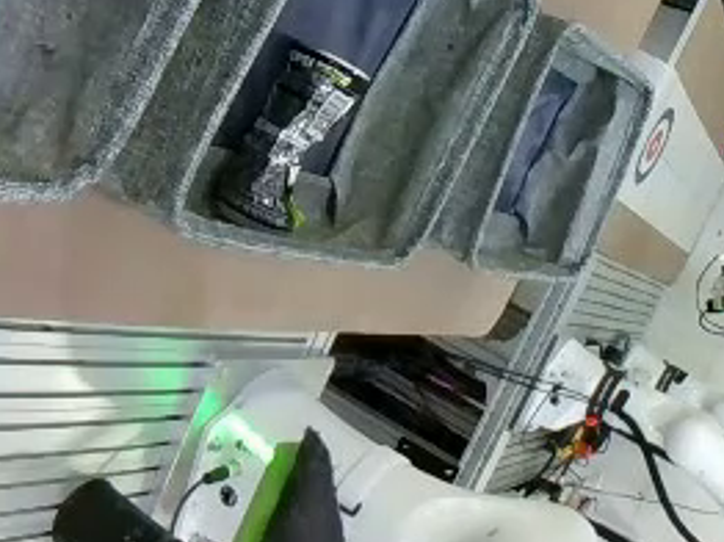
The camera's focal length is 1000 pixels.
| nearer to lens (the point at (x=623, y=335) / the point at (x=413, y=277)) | The point at (x=413, y=277) |
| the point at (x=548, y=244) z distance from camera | 40.5 in |
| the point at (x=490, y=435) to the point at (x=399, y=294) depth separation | 45.3 in |
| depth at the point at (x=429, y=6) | 27.2 in |
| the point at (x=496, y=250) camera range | 38.2 in |
